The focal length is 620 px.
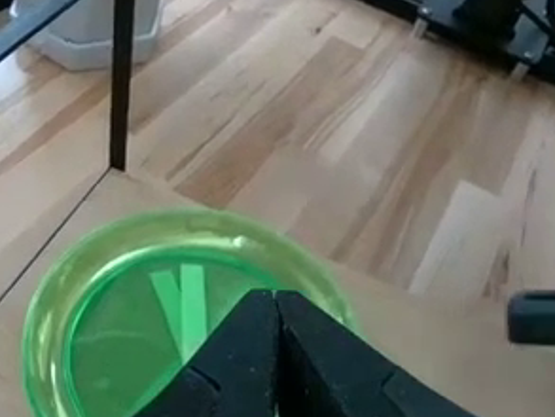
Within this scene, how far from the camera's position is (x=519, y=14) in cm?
63.0

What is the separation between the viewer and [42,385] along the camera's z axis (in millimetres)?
257

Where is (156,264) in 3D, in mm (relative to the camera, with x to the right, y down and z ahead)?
(-64, 29, 320)

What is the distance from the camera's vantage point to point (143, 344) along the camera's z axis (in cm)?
29.0

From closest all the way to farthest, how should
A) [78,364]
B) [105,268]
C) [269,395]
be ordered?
[269,395] → [78,364] → [105,268]

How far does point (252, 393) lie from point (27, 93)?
447 mm

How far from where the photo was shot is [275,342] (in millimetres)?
83

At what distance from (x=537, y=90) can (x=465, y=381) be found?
39.3 centimetres

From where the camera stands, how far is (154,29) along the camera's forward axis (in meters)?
0.511

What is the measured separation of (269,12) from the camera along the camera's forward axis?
0.613 meters

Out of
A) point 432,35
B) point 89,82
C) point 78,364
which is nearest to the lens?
point 78,364

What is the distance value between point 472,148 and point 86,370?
15.07 inches

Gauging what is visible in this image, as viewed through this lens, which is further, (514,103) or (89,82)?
(514,103)

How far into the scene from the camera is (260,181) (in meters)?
0.452

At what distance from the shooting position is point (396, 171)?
1.618 feet

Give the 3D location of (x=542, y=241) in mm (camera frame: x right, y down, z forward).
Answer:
(197, 25, 477)

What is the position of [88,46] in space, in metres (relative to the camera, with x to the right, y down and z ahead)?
(-0.151, -0.128, 0.476)

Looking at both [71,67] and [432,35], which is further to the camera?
[432,35]

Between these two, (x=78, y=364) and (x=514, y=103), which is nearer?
(x=78, y=364)

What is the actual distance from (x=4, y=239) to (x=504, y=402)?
0.298m

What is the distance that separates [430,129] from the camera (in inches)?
21.28

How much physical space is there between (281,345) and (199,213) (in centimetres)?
25.9

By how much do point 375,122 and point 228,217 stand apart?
0.765ft
